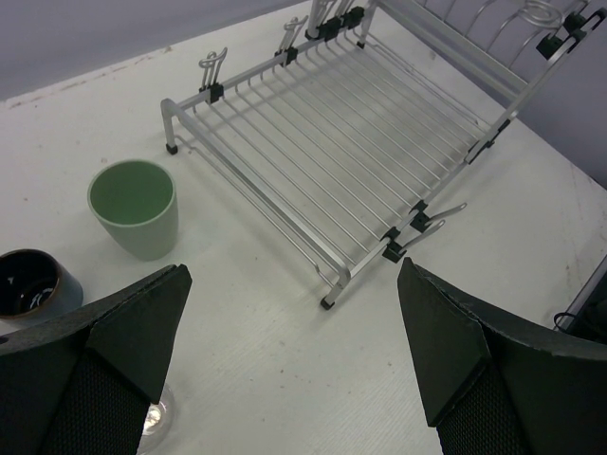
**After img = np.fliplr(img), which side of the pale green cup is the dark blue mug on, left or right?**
Right.

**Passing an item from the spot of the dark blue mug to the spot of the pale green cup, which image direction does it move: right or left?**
Right.

